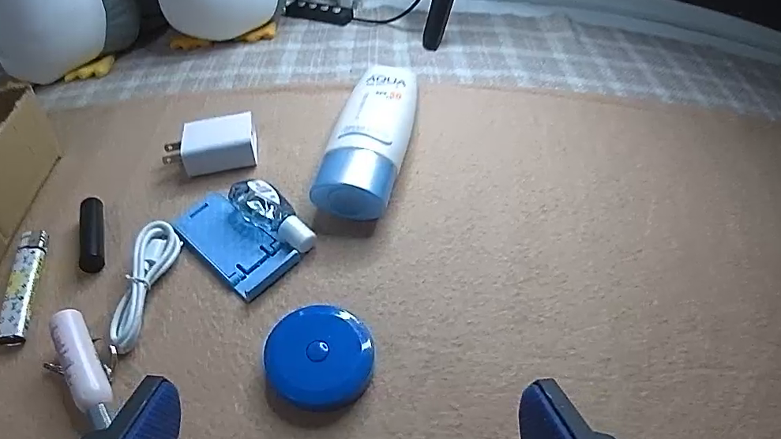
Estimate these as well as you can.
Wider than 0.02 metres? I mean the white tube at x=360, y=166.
Yes.
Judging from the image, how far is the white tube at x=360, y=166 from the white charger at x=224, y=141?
0.09 metres.
